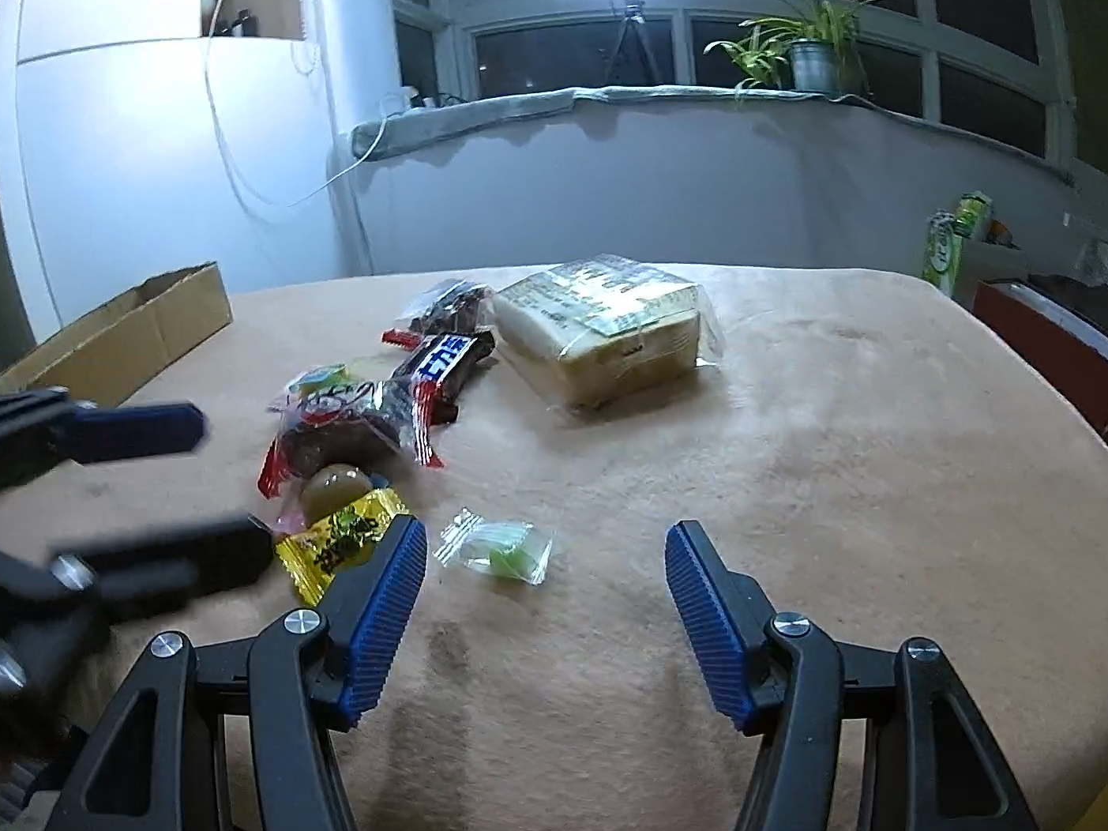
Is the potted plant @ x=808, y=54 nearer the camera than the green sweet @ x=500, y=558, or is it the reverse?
green sweet

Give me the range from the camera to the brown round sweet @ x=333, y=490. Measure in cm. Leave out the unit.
15.9

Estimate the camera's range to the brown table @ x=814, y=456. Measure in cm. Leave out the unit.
17.1

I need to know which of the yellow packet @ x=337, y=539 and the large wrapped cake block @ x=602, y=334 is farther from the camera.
large wrapped cake block

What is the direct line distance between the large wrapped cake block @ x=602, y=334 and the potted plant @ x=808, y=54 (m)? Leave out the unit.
0.772

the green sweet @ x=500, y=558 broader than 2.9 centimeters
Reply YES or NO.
NO

